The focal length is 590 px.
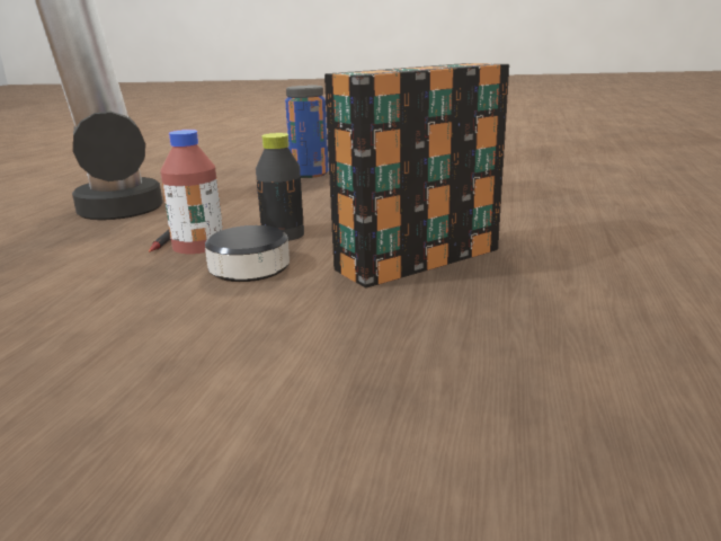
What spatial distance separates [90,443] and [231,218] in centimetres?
47.4

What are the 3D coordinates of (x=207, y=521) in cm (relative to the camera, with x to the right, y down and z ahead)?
(-7.7, 12.6, 29.4)

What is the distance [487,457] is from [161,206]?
66.9cm

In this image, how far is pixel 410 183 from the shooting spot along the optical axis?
0.550 m

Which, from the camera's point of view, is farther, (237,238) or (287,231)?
(287,231)

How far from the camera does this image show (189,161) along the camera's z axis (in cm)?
63.4

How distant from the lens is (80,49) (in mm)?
738

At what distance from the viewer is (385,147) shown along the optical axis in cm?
52.3

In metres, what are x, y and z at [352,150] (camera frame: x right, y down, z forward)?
(-0.008, -0.107, 0.523)

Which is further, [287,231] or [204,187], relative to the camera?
[287,231]

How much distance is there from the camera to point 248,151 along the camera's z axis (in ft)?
4.128

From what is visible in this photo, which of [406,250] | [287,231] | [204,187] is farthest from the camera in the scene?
[287,231]

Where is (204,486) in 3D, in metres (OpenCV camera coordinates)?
(-0.085, 0.117, 0.317)

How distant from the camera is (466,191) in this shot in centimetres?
59.3

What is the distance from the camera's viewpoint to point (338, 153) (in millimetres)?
543

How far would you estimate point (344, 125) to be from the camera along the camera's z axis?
0.524 m

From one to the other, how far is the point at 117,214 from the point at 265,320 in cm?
40.7

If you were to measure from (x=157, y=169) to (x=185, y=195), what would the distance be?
524 millimetres

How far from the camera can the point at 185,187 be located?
63.5 cm

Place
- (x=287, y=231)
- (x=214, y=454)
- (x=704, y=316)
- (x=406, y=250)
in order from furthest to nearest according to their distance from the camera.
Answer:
(x=287, y=231) > (x=406, y=250) > (x=704, y=316) > (x=214, y=454)

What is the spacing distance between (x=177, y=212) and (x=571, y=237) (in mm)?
447

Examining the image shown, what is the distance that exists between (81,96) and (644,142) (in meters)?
1.044

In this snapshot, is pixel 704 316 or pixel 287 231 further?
pixel 287 231
